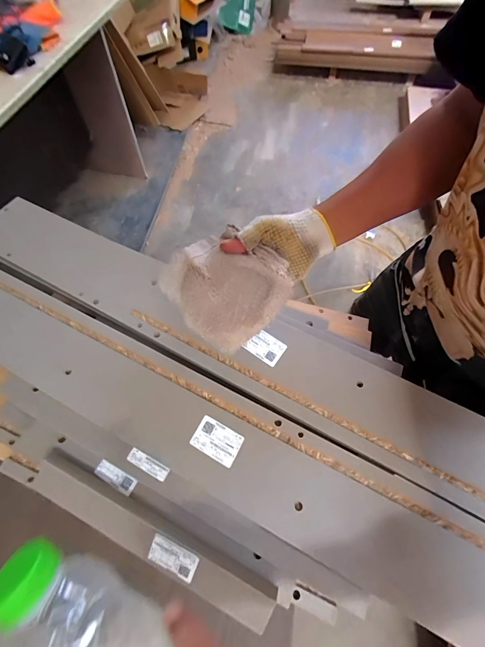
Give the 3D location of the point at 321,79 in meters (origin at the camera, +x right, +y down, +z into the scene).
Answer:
(0.541, -1.682, 2.049)

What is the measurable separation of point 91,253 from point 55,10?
2.794ft

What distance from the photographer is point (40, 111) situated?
1.183m

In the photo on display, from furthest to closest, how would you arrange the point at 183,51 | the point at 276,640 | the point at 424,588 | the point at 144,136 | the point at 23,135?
the point at 183,51
the point at 144,136
the point at 23,135
the point at 276,640
the point at 424,588

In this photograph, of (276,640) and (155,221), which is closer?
(276,640)

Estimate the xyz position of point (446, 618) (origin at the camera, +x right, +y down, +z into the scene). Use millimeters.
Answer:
(205, 294, 339)

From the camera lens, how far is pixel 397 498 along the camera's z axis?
1.290 feet

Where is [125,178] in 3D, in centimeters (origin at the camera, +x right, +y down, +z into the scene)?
(-62.2, -77.5, 161.9)

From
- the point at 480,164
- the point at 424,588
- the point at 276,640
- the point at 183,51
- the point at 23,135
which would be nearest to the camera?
the point at 480,164

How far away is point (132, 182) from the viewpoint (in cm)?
160.0

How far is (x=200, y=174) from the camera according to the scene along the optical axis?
1711mm

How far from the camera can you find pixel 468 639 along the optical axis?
0.331 meters

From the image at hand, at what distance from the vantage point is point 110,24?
1055mm

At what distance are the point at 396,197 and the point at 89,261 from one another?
47.2 cm

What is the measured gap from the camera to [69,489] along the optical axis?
1.390 feet

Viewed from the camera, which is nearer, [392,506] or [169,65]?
[392,506]

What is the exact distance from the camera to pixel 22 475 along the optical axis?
0.467 metres

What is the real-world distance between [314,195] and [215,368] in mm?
1382

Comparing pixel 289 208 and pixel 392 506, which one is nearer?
pixel 392 506

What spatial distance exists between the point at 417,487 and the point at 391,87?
2469 mm

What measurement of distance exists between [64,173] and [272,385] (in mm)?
1641

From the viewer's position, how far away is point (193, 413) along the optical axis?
0.434m

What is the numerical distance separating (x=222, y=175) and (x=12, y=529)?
1676 mm
